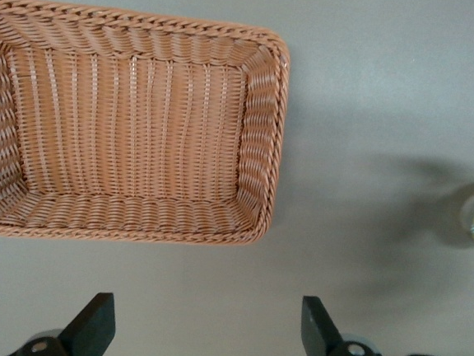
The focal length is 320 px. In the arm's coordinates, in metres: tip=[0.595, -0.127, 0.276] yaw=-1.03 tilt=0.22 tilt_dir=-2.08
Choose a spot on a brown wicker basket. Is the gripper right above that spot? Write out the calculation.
Brown wicker basket: pixel (117, 124)
Spot straight below the gripper: (197, 183)
Offset right in the image ≈ -0.095 m
Offset up in the image ≈ 0.079 m
Image right, in the arm's axes = (cos(yaw), sin(yaw)) = (cos(-1.03), sin(-1.03)) = (0.515, -0.857)
Image up, in the arm's axes = (-sin(yaw), cos(yaw)) = (0.857, 0.515)
Move = offset right · image right + offset up · image up = -0.095 · (0.515, -0.857) + 0.079 · (0.857, 0.515) = (0.019, 0.122) m
Target = tip + move = (0.595, -0.127) + (0.019, 0.122) = (0.614, -0.005) m
Length of the move = √(0.019² + 0.122²) = 0.123 m
Lined up (within 0.02 m)? 0.123 ≥ 0.02, so no
